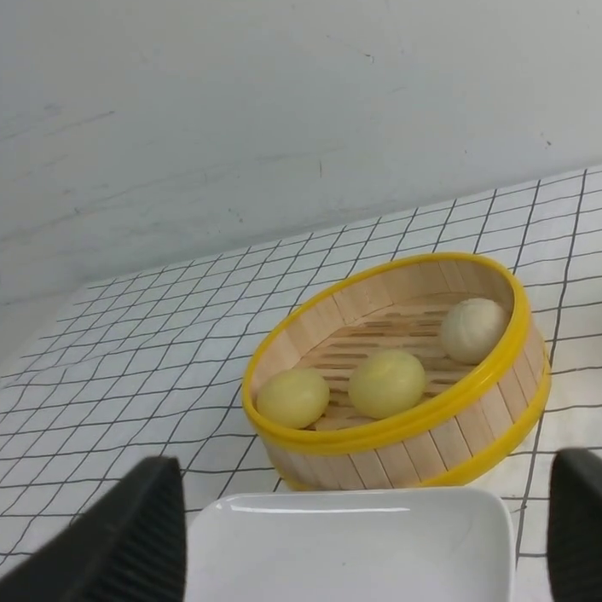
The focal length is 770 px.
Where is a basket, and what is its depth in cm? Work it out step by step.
Location: (419, 452)
Endpoints: (261, 437), (537, 329)
Size in the image = √((537 − 261)² + (437 − 329)²) = 296 px
True size ≈ 20.4 cm
Distance from the camera = focal length × true size / size in the image = 770 × 20.4 / 296 = 53.1 cm
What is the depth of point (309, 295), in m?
0.851
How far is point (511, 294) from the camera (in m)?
0.563
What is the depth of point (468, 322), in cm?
55.7
